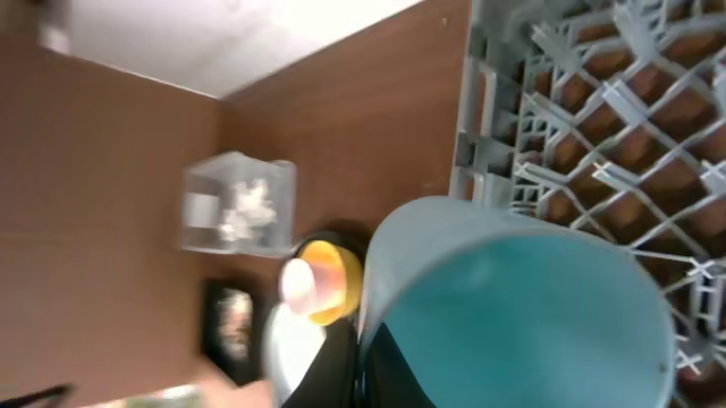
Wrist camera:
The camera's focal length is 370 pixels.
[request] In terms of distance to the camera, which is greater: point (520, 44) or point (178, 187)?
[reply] point (178, 187)
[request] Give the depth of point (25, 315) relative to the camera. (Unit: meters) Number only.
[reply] 0.758
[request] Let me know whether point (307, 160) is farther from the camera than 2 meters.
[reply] no
